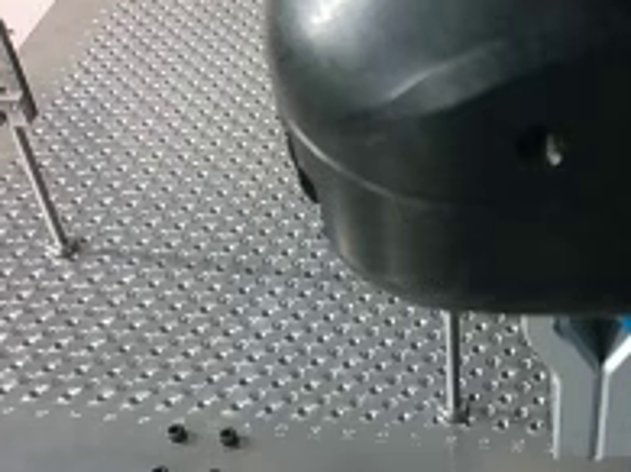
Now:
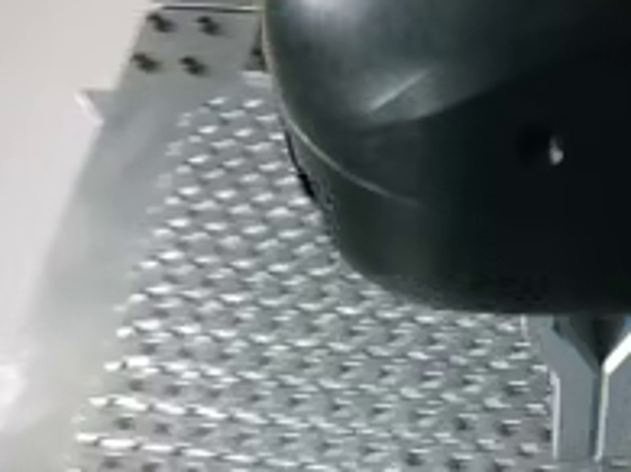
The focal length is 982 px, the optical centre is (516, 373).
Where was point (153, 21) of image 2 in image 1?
out of view
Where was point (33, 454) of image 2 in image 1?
out of view
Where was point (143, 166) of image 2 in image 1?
out of view
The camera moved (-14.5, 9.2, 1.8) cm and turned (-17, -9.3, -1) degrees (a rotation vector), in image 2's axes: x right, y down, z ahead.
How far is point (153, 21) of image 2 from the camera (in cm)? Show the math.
In image 1: out of view, so can't triangulate
Depth ~ 57.8 cm
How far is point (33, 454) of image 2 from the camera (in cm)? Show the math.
In image 1: out of view, so can't triangulate
Depth ~ 46.5 cm
